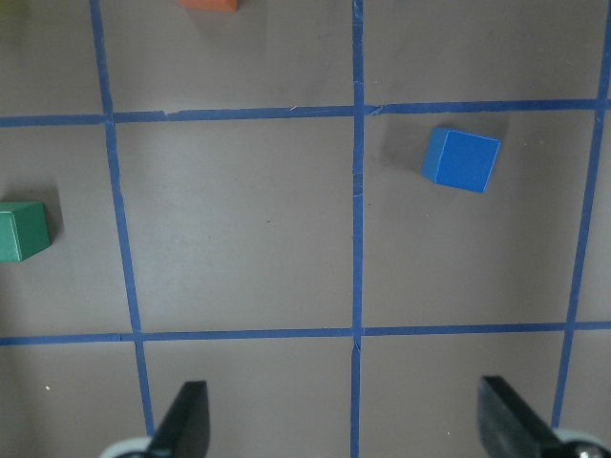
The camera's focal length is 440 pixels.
What is the Euclidean distance from the gripper fingertips to the green block at pixel 24,234?
The gap is 39.5 cm.
The gripper tips — how far from the blue block at pixel 461,157?
It's 29.3 cm.
